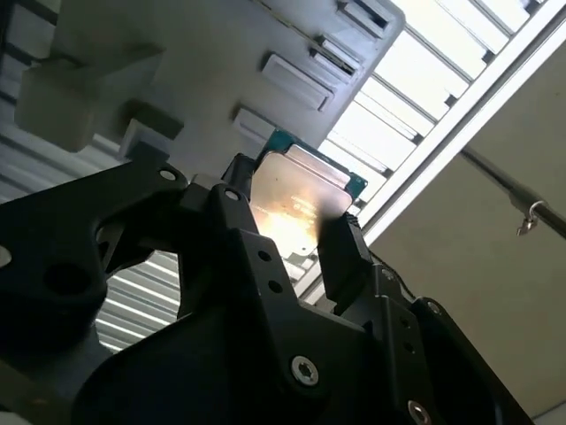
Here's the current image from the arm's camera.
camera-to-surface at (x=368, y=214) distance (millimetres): 351
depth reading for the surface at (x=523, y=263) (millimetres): 1370
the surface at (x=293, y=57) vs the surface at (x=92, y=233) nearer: surface at (x=92, y=233)
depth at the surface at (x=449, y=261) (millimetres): 1359
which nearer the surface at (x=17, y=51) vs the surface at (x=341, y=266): surface at (x=341, y=266)
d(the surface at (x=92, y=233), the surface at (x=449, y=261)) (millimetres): 1474
